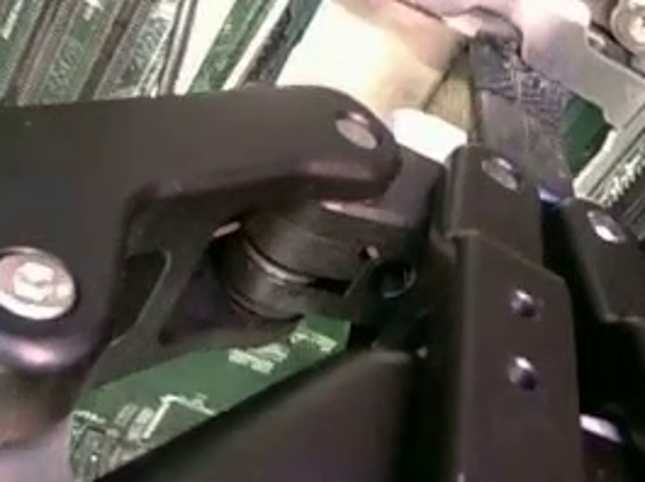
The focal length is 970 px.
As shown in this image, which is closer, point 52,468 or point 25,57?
point 52,468

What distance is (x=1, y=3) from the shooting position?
0.150 metres

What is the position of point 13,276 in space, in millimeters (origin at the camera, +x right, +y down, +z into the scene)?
(-22, 2, 72)

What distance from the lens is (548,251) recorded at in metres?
0.118

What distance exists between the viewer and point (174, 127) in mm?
96

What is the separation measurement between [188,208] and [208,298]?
0.063 feet

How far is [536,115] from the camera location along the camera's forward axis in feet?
0.459

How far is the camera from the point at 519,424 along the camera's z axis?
7.5 cm

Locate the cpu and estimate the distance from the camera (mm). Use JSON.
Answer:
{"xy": [376, 45], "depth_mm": 146}

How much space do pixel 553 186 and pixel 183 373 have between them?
10.3 cm

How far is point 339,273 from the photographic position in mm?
112

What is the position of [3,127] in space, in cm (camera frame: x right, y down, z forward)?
(-2.7, -1.0, 8.5)

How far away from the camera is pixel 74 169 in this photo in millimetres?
85

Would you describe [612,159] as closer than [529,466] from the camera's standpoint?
No

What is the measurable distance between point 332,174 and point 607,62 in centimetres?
6.4

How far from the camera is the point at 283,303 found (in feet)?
0.362

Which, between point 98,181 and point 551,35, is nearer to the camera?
point 98,181

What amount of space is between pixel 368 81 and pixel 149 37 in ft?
0.116
